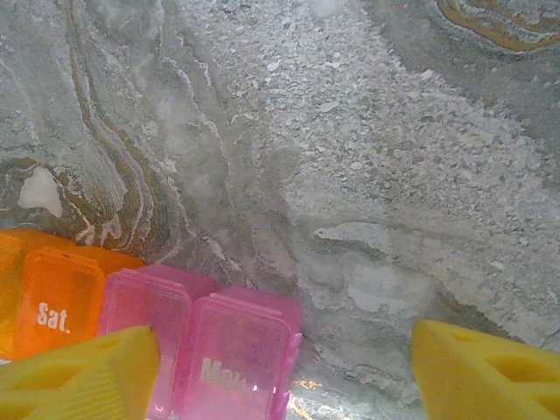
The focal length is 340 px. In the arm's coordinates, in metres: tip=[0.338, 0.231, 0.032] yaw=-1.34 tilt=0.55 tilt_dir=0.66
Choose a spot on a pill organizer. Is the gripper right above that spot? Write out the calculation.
Pill organizer: pixel (154, 297)
Where the gripper would land: (285, 339)
Gap right in the image ≈ -0.036 m
Gap up in the image ≈ 0.013 m
Image right, in the arm's axes = (cos(yaw), sin(yaw)) = (cos(-1.34), sin(-1.34)) = (0.229, -0.973)
Image up, in the arm's axes = (-sin(yaw), cos(yaw)) = (0.973, 0.229)
Move = gap right × image right + gap up × image up = -0.036 × (0.229, -0.973) + 0.013 × (0.973, 0.229) = (0.004, 0.038) m
Goal = tip + move = (0.338, 0.231) + (0.004, 0.038) = (0.342, 0.269) m
Length of the move = √(0.004² + 0.038²) = 0.038 m
Lined up (within 0.02 m)? 0.038 ≥ 0.02, so no
